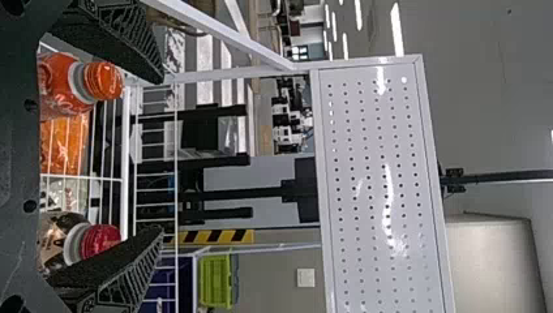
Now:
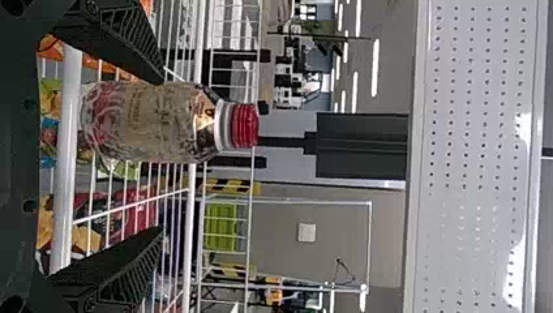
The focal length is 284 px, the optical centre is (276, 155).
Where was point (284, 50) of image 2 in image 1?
[279, 91]
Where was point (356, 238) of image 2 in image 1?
hidden
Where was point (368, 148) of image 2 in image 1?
hidden
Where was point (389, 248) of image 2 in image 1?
hidden
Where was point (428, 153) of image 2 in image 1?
[336, 219]
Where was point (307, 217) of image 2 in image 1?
[304, 262]
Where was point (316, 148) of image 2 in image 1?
[293, 195]
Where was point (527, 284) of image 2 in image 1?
out of view
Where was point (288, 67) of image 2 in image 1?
[285, 106]
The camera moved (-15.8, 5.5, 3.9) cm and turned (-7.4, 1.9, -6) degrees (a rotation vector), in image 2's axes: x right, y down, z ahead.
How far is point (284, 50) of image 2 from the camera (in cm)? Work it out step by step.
Same point in image 1: (279, 91)
Lens distortion: small
With the camera's turn undone = (279, 91) rotated by (7.4, -1.9, 6) degrees = (278, 51)
Shift in x = 278 - 284 = -6 px, too small to triangulate
Estimated depth: about 880.0 cm
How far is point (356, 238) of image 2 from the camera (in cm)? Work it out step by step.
Same point in image 1: hidden, so can't triangulate
Estimated depth: about 198.6 cm
